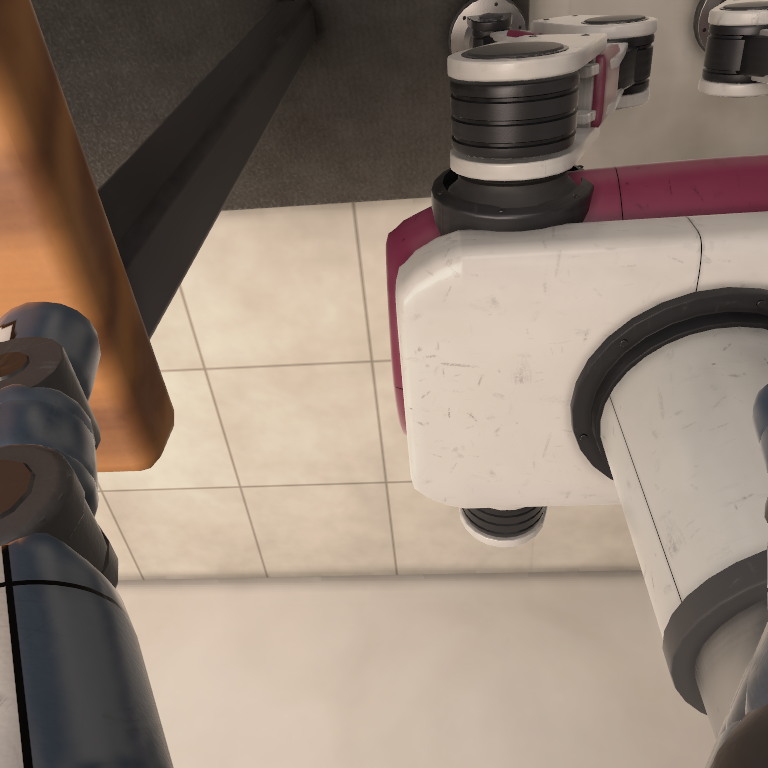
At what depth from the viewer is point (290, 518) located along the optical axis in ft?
4.839

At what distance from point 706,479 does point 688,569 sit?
52 mm

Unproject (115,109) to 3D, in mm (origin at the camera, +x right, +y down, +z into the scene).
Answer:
(-370, -379, 952)

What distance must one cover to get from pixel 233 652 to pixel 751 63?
1360mm

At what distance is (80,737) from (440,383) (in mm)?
478

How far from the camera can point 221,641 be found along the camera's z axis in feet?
4.856

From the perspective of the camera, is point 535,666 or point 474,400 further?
point 535,666

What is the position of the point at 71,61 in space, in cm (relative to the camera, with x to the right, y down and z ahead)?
(-41.5, -42.8, 91.6)

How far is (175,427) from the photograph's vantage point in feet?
4.359

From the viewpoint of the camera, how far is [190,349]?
1214mm

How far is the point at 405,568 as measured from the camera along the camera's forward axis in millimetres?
1563

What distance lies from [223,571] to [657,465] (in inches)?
52.93

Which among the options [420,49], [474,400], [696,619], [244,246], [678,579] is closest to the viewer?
[696,619]

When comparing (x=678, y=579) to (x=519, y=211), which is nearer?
(x=678, y=579)

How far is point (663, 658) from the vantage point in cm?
136.6

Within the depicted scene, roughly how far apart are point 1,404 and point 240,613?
5.032ft

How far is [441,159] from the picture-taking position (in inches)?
38.43

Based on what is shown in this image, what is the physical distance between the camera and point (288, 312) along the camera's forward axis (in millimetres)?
1159

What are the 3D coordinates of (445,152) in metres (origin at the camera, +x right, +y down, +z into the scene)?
(0.086, -0.325, 0.970)

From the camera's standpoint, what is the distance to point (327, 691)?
4.497 ft

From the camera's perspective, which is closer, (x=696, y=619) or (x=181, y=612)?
(x=696, y=619)

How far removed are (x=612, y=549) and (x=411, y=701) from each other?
0.534 metres

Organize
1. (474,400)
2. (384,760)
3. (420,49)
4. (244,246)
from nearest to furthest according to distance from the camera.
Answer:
(474,400), (420,49), (244,246), (384,760)
